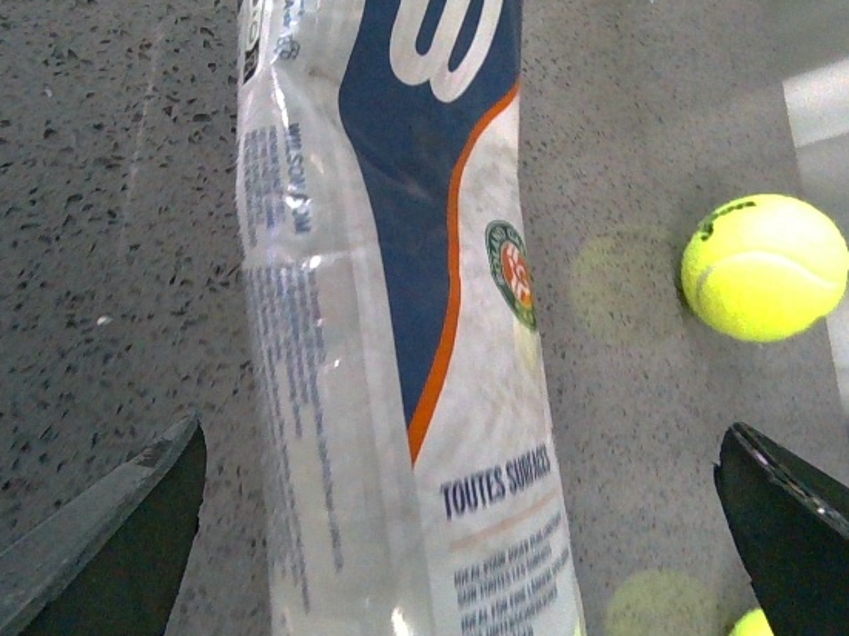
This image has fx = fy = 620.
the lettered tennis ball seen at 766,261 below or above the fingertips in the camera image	above
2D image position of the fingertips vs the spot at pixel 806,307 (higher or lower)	lower
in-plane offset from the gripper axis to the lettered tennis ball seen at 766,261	14 cm to the right, 4 cm down
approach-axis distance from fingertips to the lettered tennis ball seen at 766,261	16 cm
